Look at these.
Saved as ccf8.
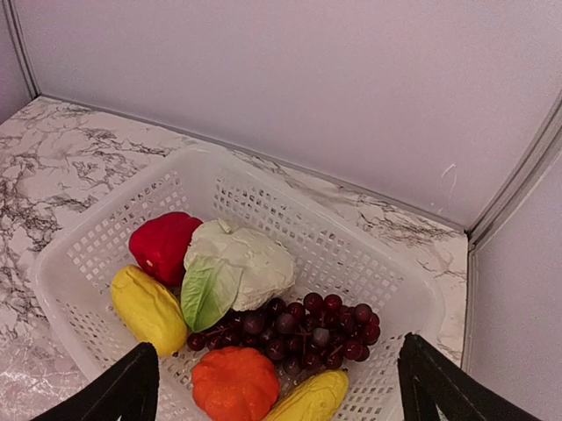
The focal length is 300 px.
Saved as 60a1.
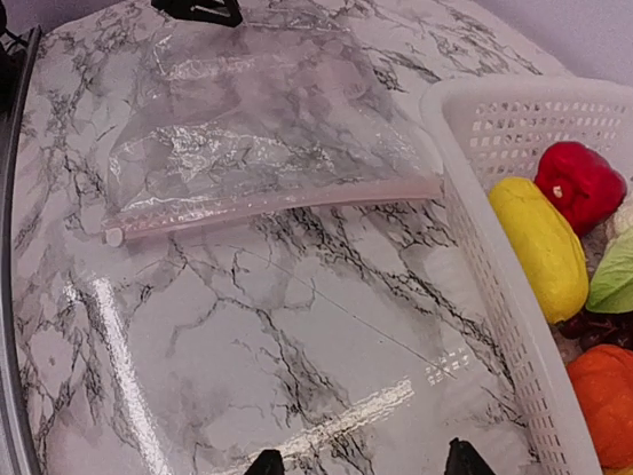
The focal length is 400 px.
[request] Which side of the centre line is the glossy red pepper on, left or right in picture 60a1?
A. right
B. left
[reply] A
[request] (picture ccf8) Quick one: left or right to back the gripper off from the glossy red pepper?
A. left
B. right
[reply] B
